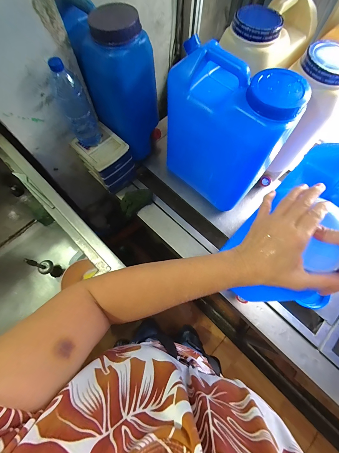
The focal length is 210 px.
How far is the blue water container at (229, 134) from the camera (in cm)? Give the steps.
Opposite edges: (291, 70), (214, 206)
Real size ≈ 46.2 cm
Size in the image = √((291 - 214)² + (206 - 70)²) = 156 px
Distance from the camera = focal length × real size / size in the image = 210 × 46.2 / 156 = 62.2 cm
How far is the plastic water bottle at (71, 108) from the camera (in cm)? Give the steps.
Opposite edges: (51, 57), (95, 146)
Real size ≈ 28.8 cm
Size in the image = √((95 - 51)² + (146 - 57)²) = 99 px
Distance from the camera = focal length × real size / size in the image = 210 × 28.8 / 99 = 61.1 cm
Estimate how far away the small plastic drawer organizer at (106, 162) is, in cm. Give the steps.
Opposite edges: (75, 138), (112, 192)
Real size ≈ 24.5 cm
Size in the image = √((112 - 75)² + (192 - 138)²) = 65 px
Distance from the camera = focal length × real size / size in the image = 210 × 24.5 / 65 = 79.2 cm
